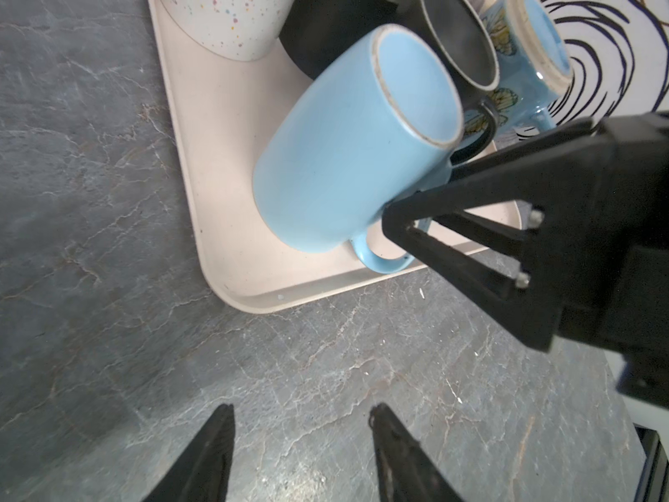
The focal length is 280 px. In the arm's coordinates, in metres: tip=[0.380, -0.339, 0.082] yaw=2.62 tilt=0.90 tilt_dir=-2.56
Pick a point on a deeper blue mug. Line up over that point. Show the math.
Deeper blue mug: at (363, 142)
Spot straight below the gripper: (234, 392)
Error right in the image ≈ 0.021 m
Error up in the image ≈ 0.101 m
Image right, in the arm's axes = (cos(yaw), sin(yaw)) = (cos(2.62), sin(2.62)) = (-0.867, 0.498)
Image up, in the arm's axes = (-sin(yaw), cos(yaw)) = (-0.498, -0.867)
Move = error right × image right + error up × image up = 0.021 × (-0.867, 0.498) + 0.101 × (-0.498, -0.867) = (-0.069, -0.077) m
Target = tip + move = (0.380, -0.339) + (-0.069, -0.077) = (0.311, -0.416) m
Length of the move = √((-0.069)² + (-0.077)²) = 0.103 m
Lined up already (within 0.02 m)? 0.103 ≥ 0.02, so no
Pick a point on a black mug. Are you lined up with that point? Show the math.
Black mug: at (325, 25)
Spot straight below the gripper: (234, 392)
Error right in the image ≈ 0.036 m
Error up in the image ≈ 0.233 m
Image right, in the arm's axes = (cos(yaw), sin(yaw)) = (cos(2.62), sin(2.62)) = (-0.867, 0.498)
Image up, in the arm's axes = (-sin(yaw), cos(yaw)) = (-0.498, -0.867)
Move = error right × image right + error up × image up = 0.036 × (-0.867, 0.498) + 0.233 × (-0.498, -0.867) = (-0.147, -0.184) m
Target = tip + move = (0.380, -0.339) + (-0.147, -0.184) = (0.233, -0.523) m
Length of the move = √((-0.147)² + (-0.184)²) = 0.236 m
Lined up (within 0.02 m)? 0.236 ≥ 0.02, so no
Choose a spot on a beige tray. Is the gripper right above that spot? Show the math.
Beige tray: at (230, 100)
Spot straight below the gripper: (234, 392)
Error right in the image ≈ -0.018 m
Error up in the image ≈ 0.176 m
Image right, in the arm's axes = (cos(yaw), sin(yaw)) = (cos(2.62), sin(2.62)) = (-0.867, 0.498)
Image up, in the arm's axes = (-sin(yaw), cos(yaw)) = (-0.498, -0.867)
Move = error right × image right + error up × image up = -0.018 × (-0.867, 0.498) + 0.176 × (-0.498, -0.867) = (-0.072, -0.162) m
Target = tip + move = (0.380, -0.339) + (-0.072, -0.162) = (0.308, -0.501) m
Length of the move = √((-0.072)² + (-0.162)²) = 0.177 m
Lined up (within 0.02 m)? 0.177 ≥ 0.02, so no
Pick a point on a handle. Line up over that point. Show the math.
Handle: at (486, 134)
Spot straight below the gripper: (234, 392)
Error right in the image ≈ 0.166 m
Error up in the image ≈ 0.173 m
Image right, in the arm's axes = (cos(yaw), sin(yaw)) = (cos(2.62), sin(2.62)) = (-0.867, 0.498)
Image up, in the arm's axes = (-sin(yaw), cos(yaw)) = (-0.498, -0.867)
Move = error right × image right + error up × image up = 0.166 × (-0.867, 0.498) + 0.173 × (-0.498, -0.867) = (-0.230, -0.067) m
Target = tip + move = (0.380, -0.339) + (-0.230, -0.067) = (0.150, -0.406) m
Length of the move = √((-0.230)² + (-0.067)²) = 0.240 m
Lined up already (within 0.02 m)? 0.240 ≥ 0.02, so no
